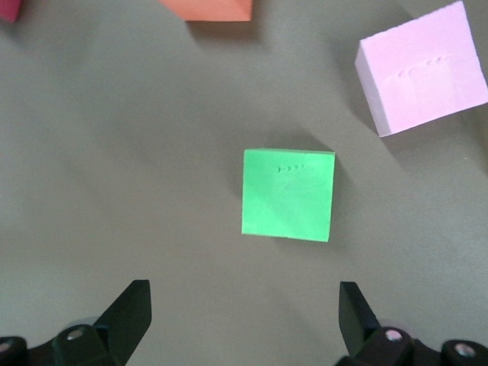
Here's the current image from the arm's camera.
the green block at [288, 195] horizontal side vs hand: right
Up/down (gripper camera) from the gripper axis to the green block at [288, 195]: up
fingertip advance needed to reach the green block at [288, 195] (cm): 6.2
